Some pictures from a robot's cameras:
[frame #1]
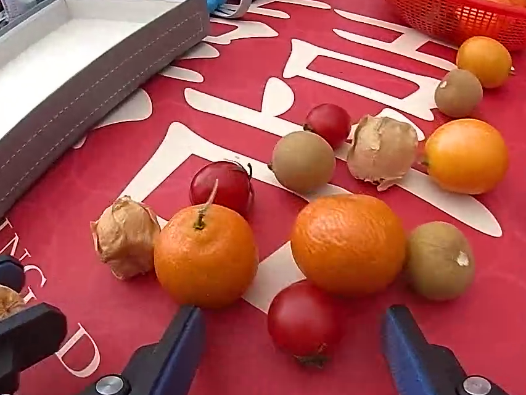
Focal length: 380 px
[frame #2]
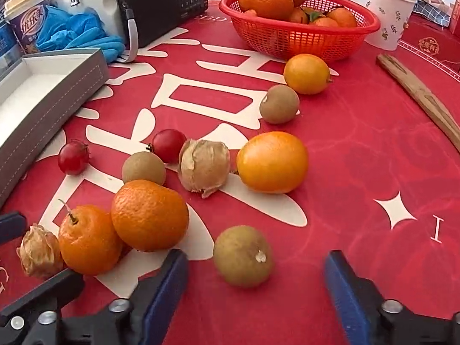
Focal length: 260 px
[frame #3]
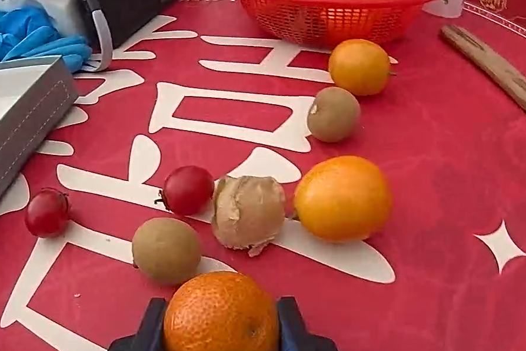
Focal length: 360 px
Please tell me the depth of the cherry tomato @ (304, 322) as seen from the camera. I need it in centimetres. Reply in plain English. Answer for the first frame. The cherry tomato @ (304, 322) appears at a camera distance of 10.8 cm.
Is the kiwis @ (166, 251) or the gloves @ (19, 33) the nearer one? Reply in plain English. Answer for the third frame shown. Of the kiwis @ (166, 251) and the gloves @ (19, 33), the camera is closer to the kiwis.
